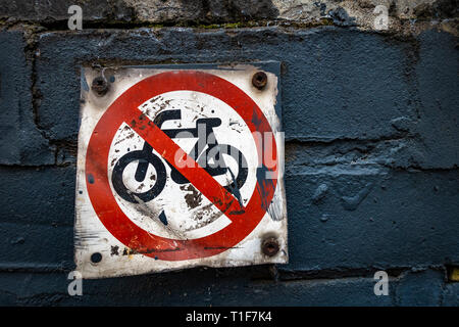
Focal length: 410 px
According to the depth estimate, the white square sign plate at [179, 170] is 22.3 cm from the camera.
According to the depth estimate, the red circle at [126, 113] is 22.4 cm from the camera.
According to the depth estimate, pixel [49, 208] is 23.7 cm from the camera.
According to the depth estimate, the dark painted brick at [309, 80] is 24.1 cm from the camera.
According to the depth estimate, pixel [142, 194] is 22.2 cm from the camera.
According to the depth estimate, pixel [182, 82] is 22.6 cm from the camera.
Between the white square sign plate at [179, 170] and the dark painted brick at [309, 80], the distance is 9.2 cm.
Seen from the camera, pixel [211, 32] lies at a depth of 23.8 cm.
